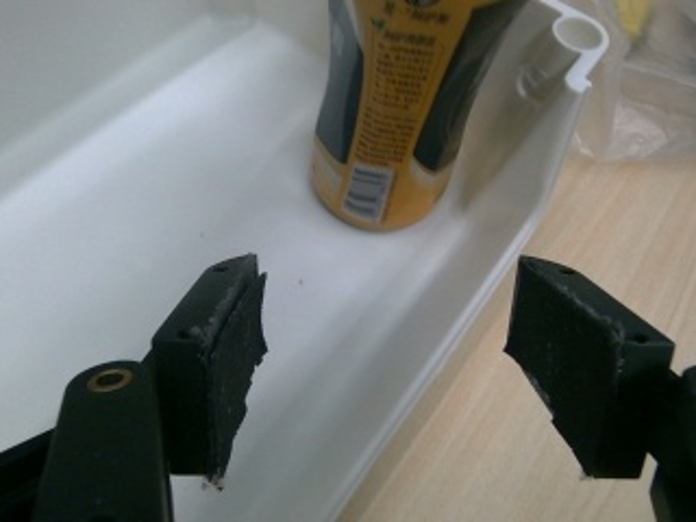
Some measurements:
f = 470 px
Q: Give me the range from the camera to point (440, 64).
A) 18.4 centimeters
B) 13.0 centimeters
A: B
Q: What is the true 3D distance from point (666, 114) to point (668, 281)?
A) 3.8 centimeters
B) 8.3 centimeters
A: B
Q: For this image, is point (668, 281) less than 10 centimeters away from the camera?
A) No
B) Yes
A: A
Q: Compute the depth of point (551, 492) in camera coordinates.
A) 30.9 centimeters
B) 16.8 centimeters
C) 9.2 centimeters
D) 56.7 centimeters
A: B
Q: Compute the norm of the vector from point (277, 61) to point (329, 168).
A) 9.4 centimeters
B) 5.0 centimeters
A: A
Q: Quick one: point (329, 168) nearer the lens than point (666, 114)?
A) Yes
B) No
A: A
